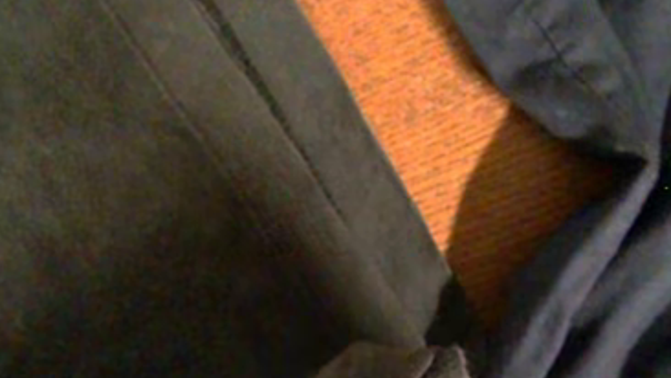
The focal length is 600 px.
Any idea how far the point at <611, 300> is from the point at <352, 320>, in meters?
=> 0.073 m.
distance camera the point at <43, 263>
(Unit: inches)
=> 7.7 in.
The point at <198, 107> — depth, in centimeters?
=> 18.4 cm.
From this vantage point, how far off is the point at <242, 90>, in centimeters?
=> 18.1 cm.
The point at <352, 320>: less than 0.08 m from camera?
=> No.
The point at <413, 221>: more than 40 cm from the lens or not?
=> No.
